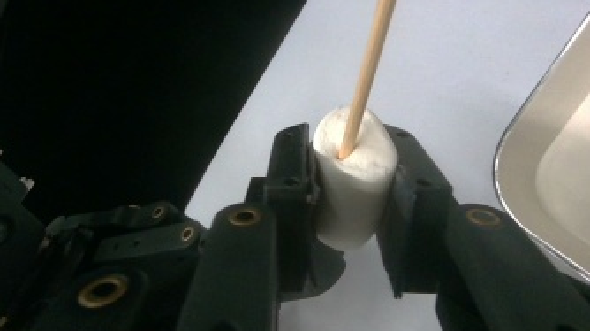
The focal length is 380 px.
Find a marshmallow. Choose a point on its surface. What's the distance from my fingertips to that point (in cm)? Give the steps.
Where the fingertips would meet: pixel (333, 167), depth ≈ 11.2 cm
Marshmallow: pixel (354, 177), depth ≈ 8.7 cm
Forward = object depth - fingertip depth = 8.7 - 11.2 = -2.5 cm
Right of the fingertips ≈ 0.3 cm
Down from the fingertips ≈ 0.1 cm
Total distance = sqrt(forward^2 + right^2 + down^2) = sqrt((-2.5)^2 + 0.3^2 + 0.1^2) = 2.5 cm
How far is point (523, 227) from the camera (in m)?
0.13
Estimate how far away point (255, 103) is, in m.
0.41
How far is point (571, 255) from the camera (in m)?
0.12
